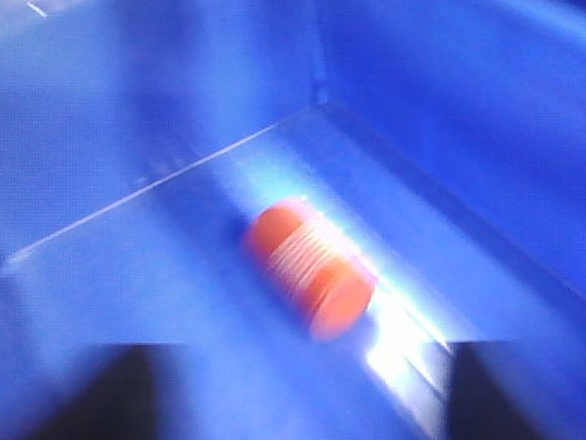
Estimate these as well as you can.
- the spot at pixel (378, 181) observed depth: 0.45 m
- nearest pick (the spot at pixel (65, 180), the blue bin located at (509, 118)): the blue bin located at (509, 118)
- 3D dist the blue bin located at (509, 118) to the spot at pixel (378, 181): 0.13 m
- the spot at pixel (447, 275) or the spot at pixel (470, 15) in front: the spot at pixel (470, 15)
